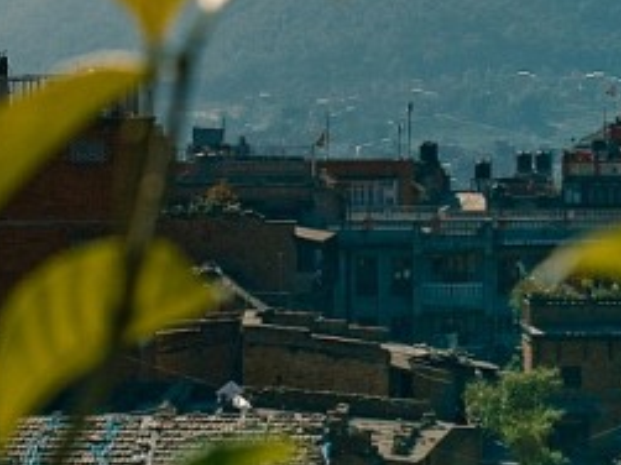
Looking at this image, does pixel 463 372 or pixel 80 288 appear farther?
pixel 463 372

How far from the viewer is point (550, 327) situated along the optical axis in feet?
155

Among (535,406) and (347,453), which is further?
(535,406)

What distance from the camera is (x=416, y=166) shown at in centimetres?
7642

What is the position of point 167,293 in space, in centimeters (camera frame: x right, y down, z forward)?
(-6, 3, 91)

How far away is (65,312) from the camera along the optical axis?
2.83 ft

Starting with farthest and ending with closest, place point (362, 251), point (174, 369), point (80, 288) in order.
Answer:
1. point (362, 251)
2. point (174, 369)
3. point (80, 288)

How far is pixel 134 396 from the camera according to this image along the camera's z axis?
29.6m

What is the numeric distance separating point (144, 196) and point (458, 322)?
2474 inches

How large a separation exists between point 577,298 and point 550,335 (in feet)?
4.30

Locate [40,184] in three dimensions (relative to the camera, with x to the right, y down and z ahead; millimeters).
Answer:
(-4201, -751, 31516)

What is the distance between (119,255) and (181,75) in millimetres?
82

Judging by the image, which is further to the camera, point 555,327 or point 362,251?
point 362,251

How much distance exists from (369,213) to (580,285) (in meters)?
16.4

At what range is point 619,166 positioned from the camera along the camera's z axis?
7154 cm

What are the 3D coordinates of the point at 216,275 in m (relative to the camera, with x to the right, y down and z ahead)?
(-1.82, 0.84, 39.21)

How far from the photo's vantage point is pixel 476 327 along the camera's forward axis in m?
63.5

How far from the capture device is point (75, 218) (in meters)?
31.9

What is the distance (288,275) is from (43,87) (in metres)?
47.5

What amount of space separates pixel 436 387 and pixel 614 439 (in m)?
14.7

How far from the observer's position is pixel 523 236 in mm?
64539

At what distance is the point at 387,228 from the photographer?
6361 centimetres

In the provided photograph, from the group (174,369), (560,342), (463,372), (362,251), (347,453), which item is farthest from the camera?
(362,251)
